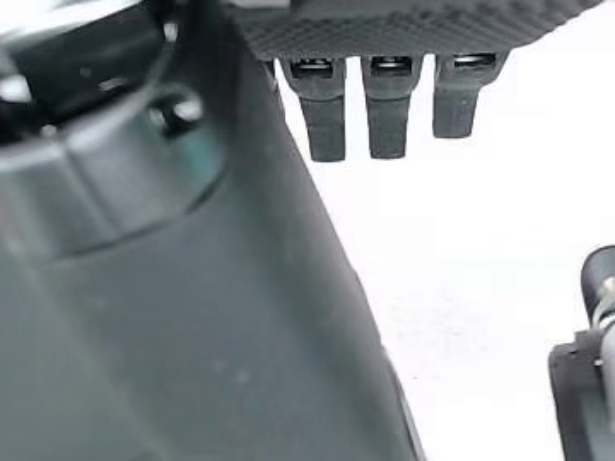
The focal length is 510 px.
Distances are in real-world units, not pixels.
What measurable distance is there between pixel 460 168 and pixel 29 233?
51.9cm

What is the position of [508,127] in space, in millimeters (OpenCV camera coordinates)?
(205, -107, 513)

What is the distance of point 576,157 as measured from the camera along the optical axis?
1.596 feet

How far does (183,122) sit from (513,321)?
51.6 cm

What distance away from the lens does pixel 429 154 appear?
0.548 metres

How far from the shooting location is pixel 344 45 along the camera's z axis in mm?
81

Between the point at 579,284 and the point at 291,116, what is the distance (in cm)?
46.0

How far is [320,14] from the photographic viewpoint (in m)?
0.066

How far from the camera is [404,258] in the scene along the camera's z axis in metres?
0.560

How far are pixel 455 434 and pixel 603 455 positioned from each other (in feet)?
1.119

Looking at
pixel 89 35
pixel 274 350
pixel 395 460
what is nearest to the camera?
pixel 89 35

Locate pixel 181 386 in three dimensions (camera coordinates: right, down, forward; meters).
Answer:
(-0.017, 0.021, 0.071)

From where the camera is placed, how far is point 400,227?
0.562m

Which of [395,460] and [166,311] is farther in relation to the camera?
[395,460]

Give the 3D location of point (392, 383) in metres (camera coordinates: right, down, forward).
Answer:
(0.016, 0.029, 0.099)

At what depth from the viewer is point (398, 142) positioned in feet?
0.526

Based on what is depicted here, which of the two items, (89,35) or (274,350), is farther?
(274,350)

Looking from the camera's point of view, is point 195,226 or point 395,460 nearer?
point 195,226

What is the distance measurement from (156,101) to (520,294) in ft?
1.688

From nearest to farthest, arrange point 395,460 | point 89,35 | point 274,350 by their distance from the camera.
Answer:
point 89,35 < point 274,350 < point 395,460

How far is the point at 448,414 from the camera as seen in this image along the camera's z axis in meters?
0.540

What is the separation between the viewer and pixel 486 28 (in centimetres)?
7.3

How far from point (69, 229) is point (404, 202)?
20.60 inches
